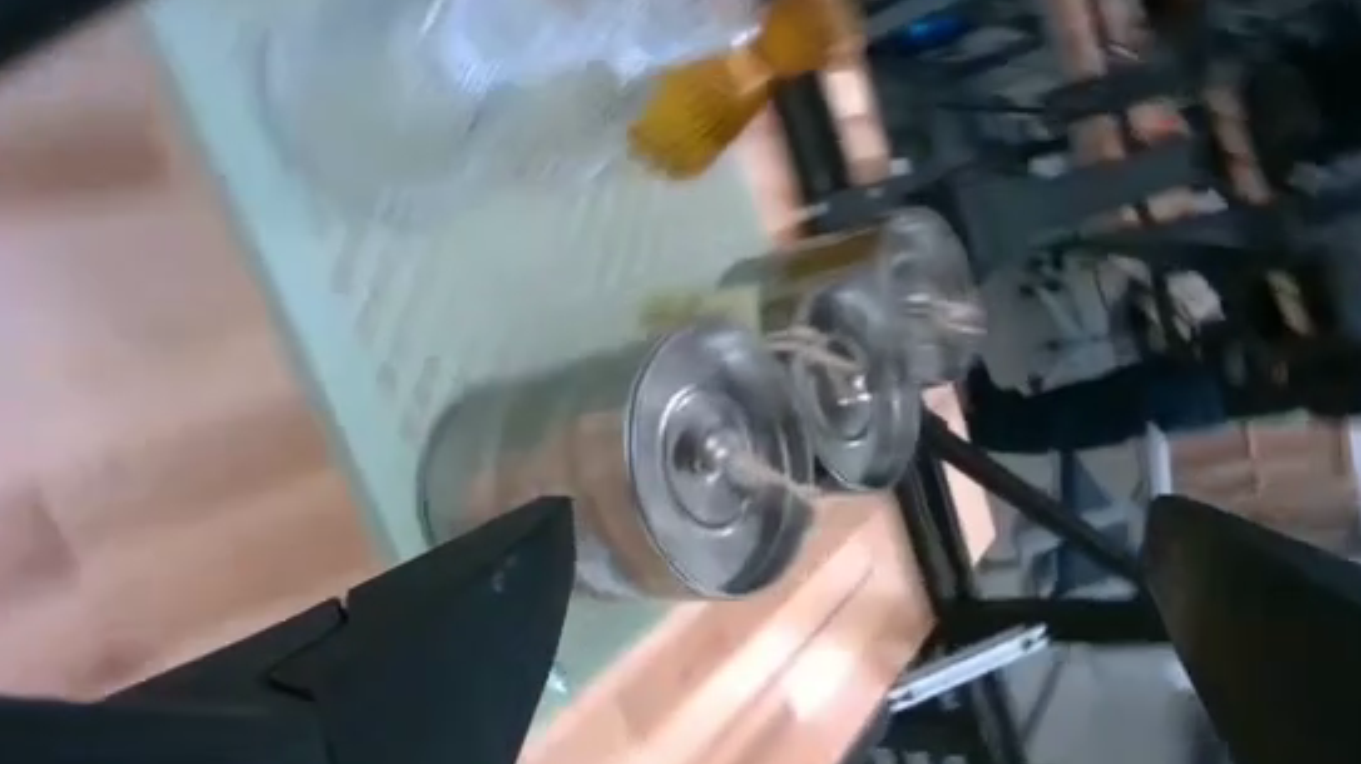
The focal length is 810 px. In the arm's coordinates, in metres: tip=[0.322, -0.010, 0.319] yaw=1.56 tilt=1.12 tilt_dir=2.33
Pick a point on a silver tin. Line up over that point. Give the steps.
Silver tin: at (612, 432)
Where the gripper would land: (56, 622)
Offset right in the picture: about 0.047 m
Offset up in the picture: about 0.044 m
Picture right, in the arm's axes = (cos(yaw), sin(yaw)) = (cos(1.56), sin(1.56)) = (0.011, 1.000)
Picture up, in the arm's axes = (-sin(yaw), cos(yaw)) = (-1.000, 0.011)
Move = offset right * picture right + offset up * picture up = 0.047 * (0.011, 1.000) + 0.044 * (-1.000, 0.011) = (-0.043, 0.047) m
Goal = tip + move = (0.322, -0.010) + (-0.043, 0.047) = (0.279, 0.037) m
Distance to move = sqrt((-0.043)^2 + 0.047^2) = 0.064 m
Lined up to begin with (within 0.02 m)? 0.064 >= 0.02, so no
